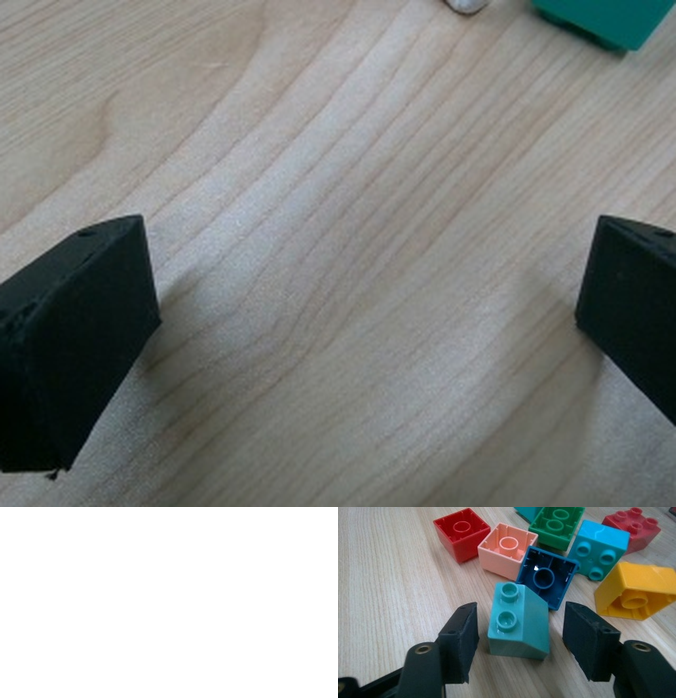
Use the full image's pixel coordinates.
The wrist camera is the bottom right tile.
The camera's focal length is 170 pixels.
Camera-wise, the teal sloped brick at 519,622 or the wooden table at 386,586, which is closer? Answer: The teal sloped brick is closer.
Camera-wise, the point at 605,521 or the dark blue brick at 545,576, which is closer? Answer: The dark blue brick at 545,576 is closer.
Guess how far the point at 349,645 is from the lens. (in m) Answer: Depth: 0.103 m.
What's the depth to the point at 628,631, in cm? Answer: About 11.2 cm from the camera.
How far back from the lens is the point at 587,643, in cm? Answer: 7.0 cm.
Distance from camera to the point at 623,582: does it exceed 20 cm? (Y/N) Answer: N
